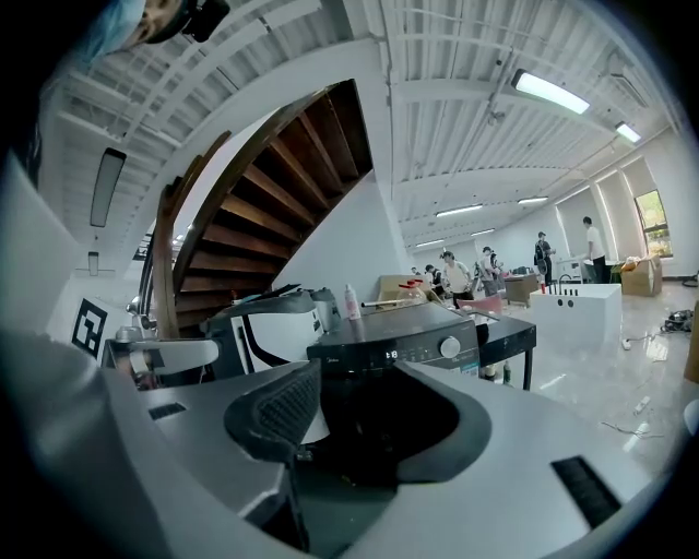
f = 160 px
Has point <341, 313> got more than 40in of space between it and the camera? yes
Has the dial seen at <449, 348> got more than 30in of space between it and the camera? no
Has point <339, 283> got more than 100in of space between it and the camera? no
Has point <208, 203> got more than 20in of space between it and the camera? yes
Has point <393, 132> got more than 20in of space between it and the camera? yes
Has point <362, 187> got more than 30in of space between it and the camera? yes
